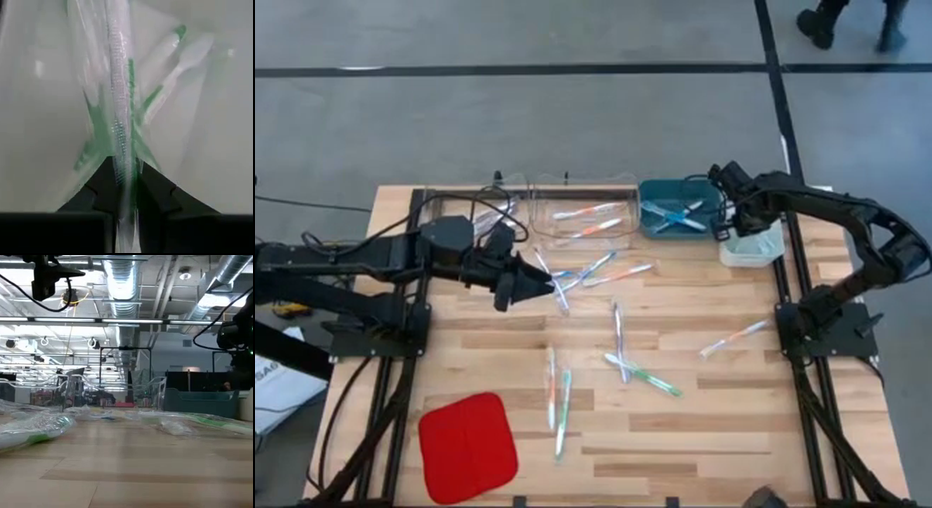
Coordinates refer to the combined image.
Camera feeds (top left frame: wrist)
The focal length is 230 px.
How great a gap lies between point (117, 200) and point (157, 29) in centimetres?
12.2

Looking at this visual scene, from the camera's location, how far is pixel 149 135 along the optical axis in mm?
164

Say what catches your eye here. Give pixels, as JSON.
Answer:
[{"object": "green toothbrush", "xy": [115, 105]}, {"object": "white bin", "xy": [243, 126]}]

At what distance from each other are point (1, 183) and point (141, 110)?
10.4 centimetres

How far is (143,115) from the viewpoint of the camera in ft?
0.522

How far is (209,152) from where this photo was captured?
15.8 cm

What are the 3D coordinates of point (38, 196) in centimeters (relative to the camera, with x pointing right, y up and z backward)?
(-5.9, -4.7, -14.5)

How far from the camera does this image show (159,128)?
0.166 m

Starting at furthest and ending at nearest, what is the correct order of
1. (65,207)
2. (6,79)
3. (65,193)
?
(65,193) > (6,79) > (65,207)

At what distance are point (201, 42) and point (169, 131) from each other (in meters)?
0.063

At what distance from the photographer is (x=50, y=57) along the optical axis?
0.138 metres

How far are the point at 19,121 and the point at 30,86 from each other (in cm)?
2.3

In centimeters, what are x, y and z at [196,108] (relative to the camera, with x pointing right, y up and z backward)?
(5.0, 1.3, -17.2)

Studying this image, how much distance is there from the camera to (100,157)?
6.10 inches

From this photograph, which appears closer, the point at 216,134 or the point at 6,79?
the point at 6,79

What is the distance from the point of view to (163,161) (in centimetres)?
17.2

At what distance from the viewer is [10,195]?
0.140 metres

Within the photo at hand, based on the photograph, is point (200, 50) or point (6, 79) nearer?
point (6, 79)
